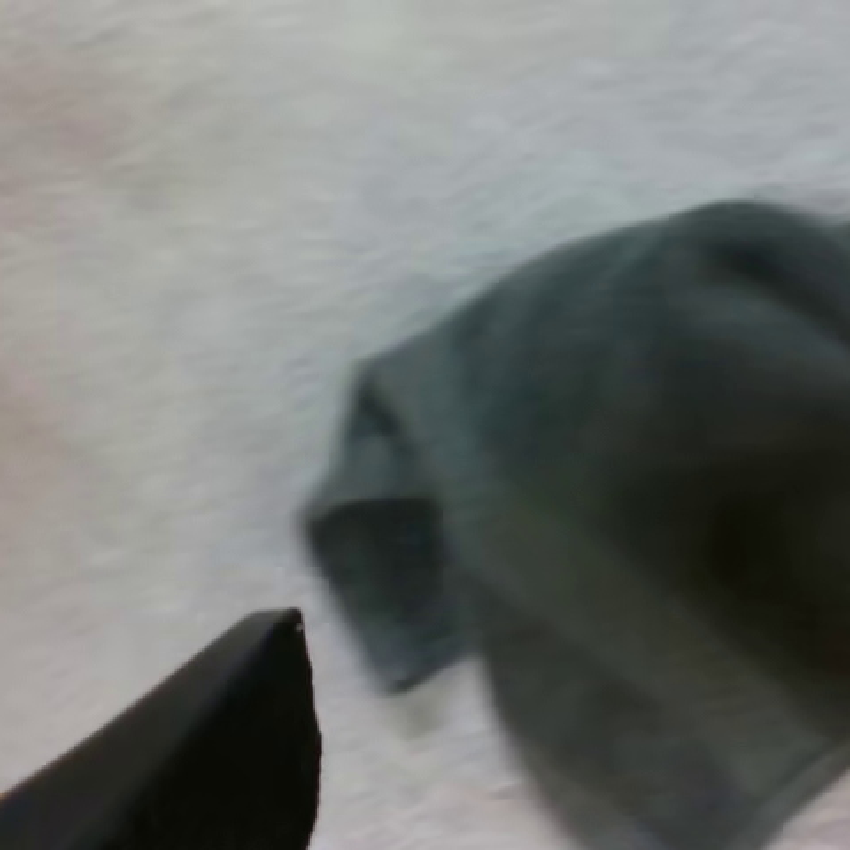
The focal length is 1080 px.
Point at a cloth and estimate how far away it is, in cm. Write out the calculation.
Position in the image: (703, 477)
Opposite edges: (694, 212), (795, 807)
Size in the image = √((795 − 694)² + (807 − 212)²) = 604 px
True size ≈ 16.0 cm
Distance from the camera = focal length × true size / size in the image = 1080 × 16.0 / 604 = 28.6 cm
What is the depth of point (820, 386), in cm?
27.7
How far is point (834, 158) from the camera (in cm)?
29.0
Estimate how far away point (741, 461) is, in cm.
27.9
